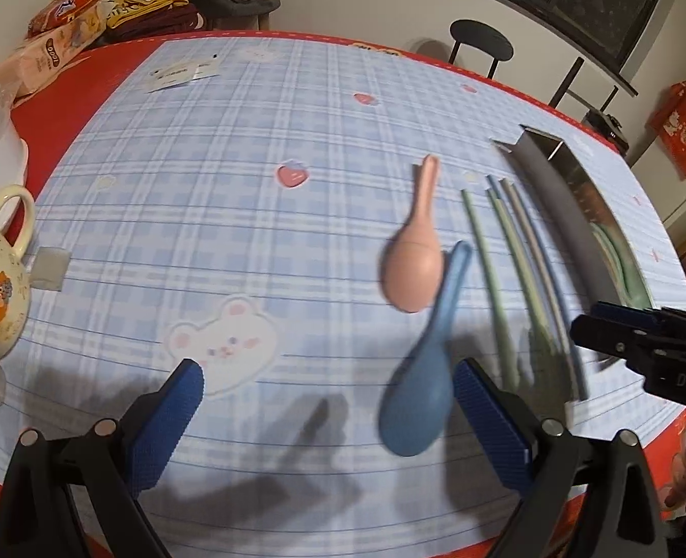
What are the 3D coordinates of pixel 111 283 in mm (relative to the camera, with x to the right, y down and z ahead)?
(-148, 4, 162)

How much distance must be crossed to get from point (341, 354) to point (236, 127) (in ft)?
0.714

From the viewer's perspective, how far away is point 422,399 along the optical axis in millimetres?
161

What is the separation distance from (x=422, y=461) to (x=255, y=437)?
94mm

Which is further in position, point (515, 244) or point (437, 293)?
point (515, 244)

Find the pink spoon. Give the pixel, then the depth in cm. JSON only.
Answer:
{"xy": [413, 265], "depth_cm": 19.5}

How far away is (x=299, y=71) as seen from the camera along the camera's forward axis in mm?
324

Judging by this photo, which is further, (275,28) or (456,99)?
(275,28)

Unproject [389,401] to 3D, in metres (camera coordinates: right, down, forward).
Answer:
(0.026, 0.067, 0.163)

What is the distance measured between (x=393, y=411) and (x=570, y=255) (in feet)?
0.839

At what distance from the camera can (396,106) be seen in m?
0.320

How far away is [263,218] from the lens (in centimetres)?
20.9

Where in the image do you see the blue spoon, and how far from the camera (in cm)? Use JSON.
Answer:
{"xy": [423, 382], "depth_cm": 16.7}

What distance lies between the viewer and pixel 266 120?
0.862 ft

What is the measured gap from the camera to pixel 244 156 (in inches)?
9.22

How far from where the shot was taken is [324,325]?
0.596ft

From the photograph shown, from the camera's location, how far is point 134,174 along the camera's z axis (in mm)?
205

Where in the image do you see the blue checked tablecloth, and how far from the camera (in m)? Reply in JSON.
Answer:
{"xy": [227, 163], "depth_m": 0.227}

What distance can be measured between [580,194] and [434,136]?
213 mm

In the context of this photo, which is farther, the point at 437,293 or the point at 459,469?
the point at 437,293
